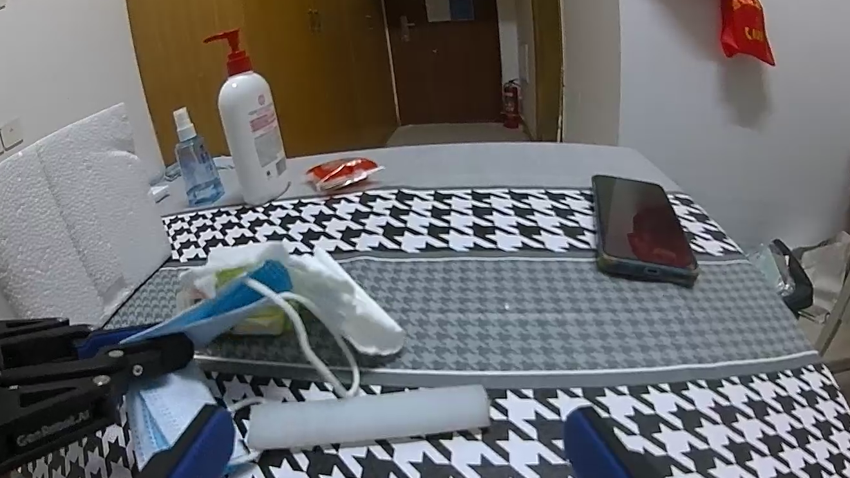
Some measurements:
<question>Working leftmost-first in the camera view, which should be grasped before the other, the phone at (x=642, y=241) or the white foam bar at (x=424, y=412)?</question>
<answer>The white foam bar.</answer>
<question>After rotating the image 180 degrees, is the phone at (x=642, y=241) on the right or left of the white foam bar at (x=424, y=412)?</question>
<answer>Left.</answer>
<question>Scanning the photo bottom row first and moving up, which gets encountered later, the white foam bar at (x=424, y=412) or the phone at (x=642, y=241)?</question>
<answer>The phone.</answer>
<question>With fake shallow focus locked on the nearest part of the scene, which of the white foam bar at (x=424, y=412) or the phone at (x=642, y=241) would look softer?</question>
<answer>The phone.</answer>
